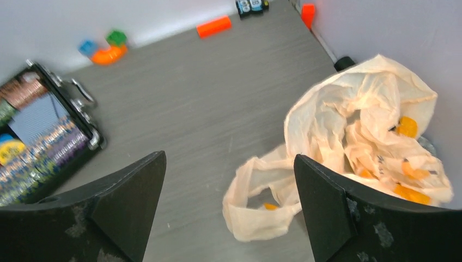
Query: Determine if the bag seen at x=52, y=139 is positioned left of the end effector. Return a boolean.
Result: true
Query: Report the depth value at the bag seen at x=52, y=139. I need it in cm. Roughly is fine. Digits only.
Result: 42
